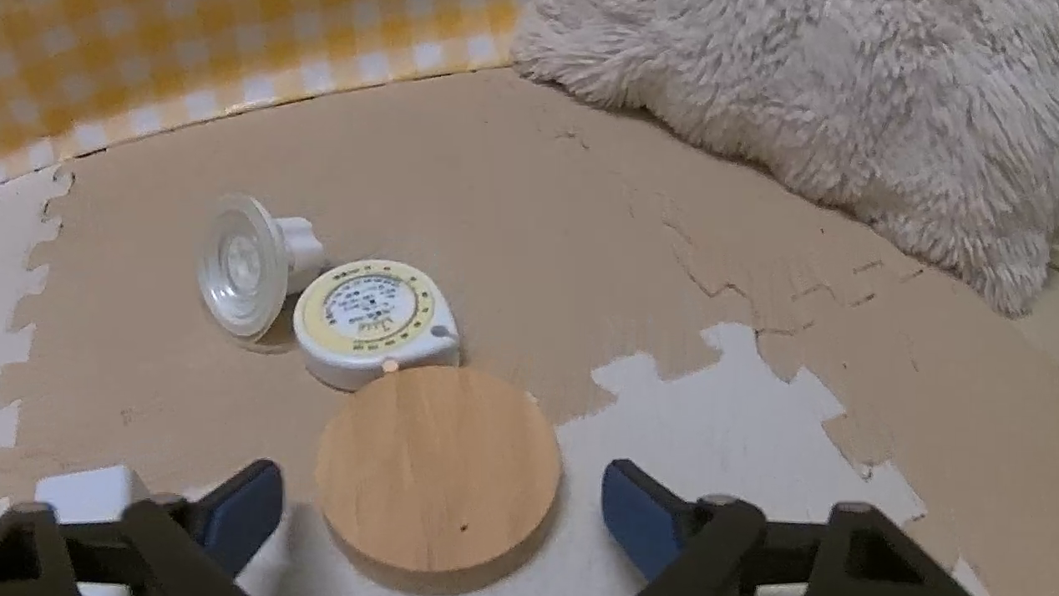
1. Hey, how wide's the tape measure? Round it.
0.05 metres
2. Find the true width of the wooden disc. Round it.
0.06 metres
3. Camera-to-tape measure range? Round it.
0.21 metres
